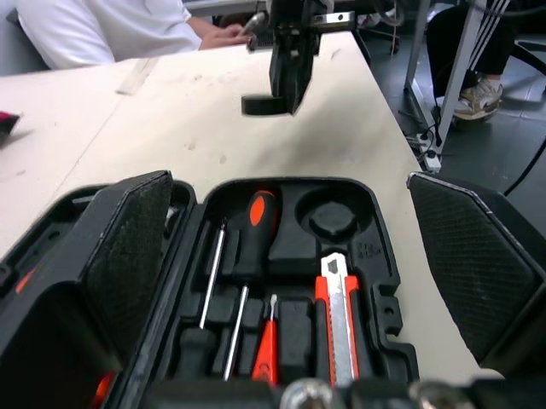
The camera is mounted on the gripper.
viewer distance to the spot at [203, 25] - 1.01 m
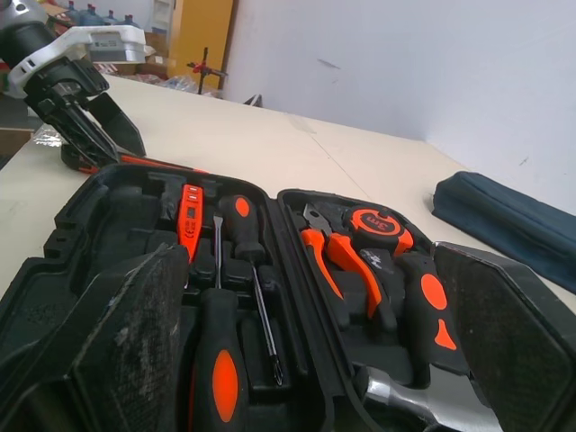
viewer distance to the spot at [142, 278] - 0.07 m
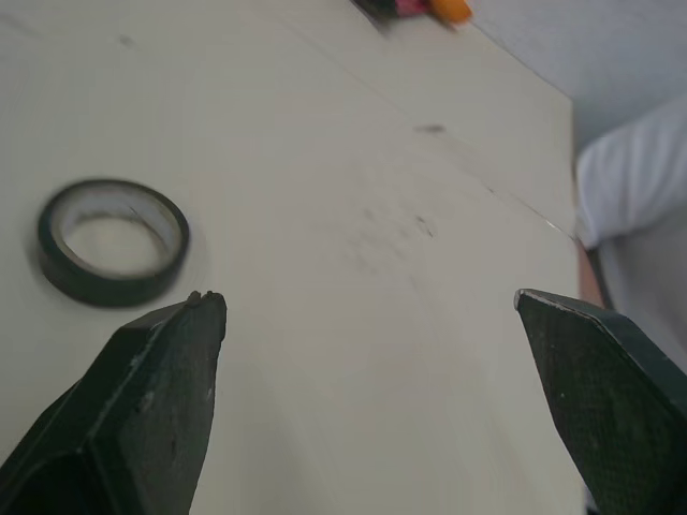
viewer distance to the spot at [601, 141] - 0.51 m
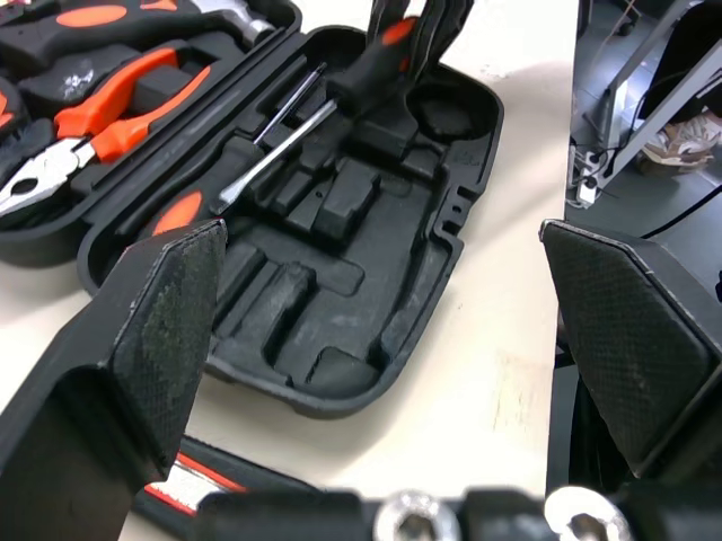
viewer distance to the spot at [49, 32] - 0.25 m
